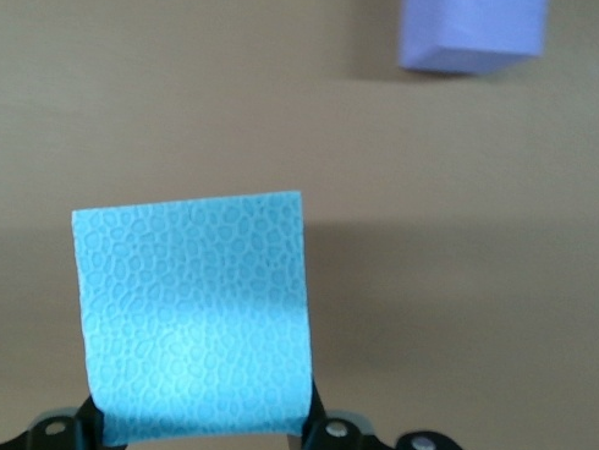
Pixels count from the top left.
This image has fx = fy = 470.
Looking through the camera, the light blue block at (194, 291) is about 117 millimetres away.
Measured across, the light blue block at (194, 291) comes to 56 millimetres.
